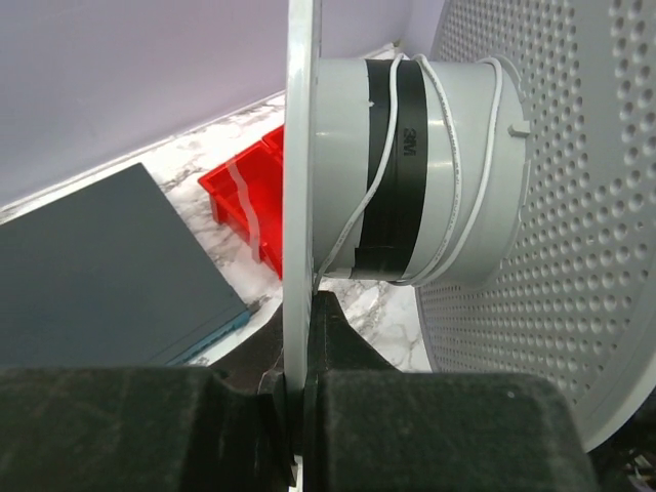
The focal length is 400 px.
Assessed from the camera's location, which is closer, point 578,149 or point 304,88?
point 304,88

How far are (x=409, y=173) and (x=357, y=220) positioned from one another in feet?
0.07

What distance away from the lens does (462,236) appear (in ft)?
0.41

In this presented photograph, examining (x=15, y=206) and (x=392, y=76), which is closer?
(x=392, y=76)

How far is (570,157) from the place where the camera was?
0.10m

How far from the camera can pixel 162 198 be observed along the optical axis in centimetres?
58.4

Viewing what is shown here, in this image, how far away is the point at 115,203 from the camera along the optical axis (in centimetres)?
56.7

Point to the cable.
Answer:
(496, 103)

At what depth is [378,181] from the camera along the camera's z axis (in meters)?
0.12

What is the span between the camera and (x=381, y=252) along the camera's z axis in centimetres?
13.1

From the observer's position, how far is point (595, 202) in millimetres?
93

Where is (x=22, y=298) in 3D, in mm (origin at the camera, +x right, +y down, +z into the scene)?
(-382, 59, 491)

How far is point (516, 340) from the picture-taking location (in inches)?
4.87

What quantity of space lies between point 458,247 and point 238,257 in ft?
1.70

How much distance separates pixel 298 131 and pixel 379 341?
1.812 feet

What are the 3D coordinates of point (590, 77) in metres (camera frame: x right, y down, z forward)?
(0.061, -0.041, 0.093)

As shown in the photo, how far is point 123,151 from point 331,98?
25.38 inches

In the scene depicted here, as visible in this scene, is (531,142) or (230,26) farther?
(230,26)
